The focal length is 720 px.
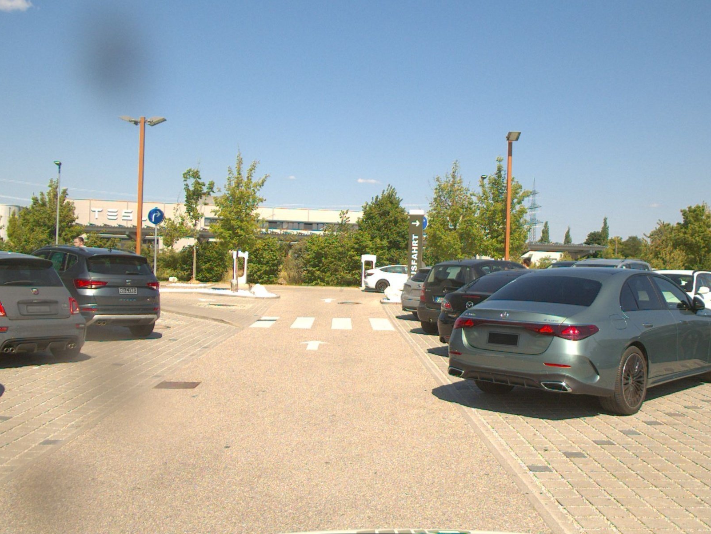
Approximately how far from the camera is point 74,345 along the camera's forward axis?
10266 mm

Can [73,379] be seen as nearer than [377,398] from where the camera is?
No

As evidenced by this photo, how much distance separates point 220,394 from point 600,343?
4223 mm

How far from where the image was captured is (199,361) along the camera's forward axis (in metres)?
11.1

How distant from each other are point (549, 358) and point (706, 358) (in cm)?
333

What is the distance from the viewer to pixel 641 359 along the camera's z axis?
24.6ft

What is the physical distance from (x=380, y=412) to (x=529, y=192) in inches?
844

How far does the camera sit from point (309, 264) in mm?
41465

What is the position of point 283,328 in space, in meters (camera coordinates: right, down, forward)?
(-1.67, 1.36, 16.76)

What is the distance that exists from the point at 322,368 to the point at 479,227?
18.4 metres

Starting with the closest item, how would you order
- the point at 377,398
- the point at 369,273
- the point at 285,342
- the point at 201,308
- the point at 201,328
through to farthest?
1. the point at 377,398
2. the point at 285,342
3. the point at 201,328
4. the point at 201,308
5. the point at 369,273

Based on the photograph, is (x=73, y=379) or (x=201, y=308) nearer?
(x=73, y=379)

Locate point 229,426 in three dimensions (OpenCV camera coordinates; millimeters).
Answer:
(-1189, 1425, 6806)

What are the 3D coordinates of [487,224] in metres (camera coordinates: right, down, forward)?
(5.10, -1.54, 27.50)

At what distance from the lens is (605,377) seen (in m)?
7.04

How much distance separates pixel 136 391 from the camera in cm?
862

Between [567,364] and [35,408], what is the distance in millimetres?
5465

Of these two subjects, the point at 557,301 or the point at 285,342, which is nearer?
the point at 557,301

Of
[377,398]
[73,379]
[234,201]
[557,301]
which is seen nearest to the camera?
[557,301]

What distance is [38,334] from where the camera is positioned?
9.75 metres

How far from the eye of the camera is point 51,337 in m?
9.80

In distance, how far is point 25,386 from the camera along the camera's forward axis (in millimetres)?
8642

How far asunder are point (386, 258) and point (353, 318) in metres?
23.0
